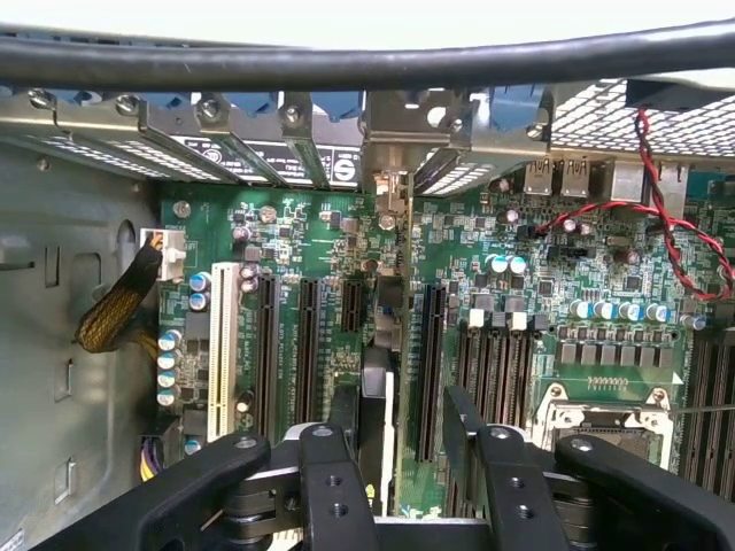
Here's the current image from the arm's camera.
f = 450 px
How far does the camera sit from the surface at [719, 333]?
~22.6 centimetres
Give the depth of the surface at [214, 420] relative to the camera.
~21.8 centimetres
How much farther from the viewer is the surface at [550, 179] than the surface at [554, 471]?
~10.9 centimetres
